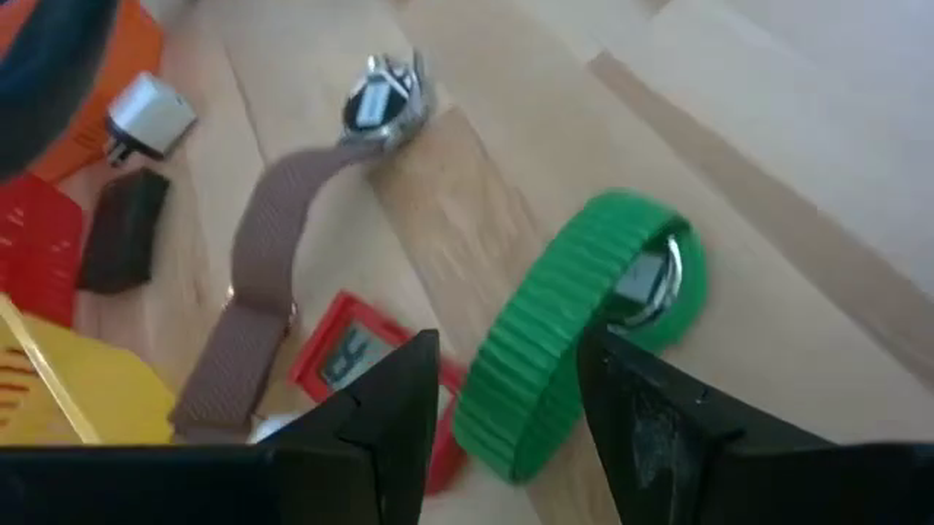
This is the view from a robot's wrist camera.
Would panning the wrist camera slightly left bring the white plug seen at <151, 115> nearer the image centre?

Yes

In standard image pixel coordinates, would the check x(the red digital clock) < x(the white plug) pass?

No

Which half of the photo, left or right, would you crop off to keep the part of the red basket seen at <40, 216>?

Right

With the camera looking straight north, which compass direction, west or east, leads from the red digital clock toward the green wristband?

East

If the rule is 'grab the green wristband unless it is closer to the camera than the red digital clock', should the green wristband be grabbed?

No

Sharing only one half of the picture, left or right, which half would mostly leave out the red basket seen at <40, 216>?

Right

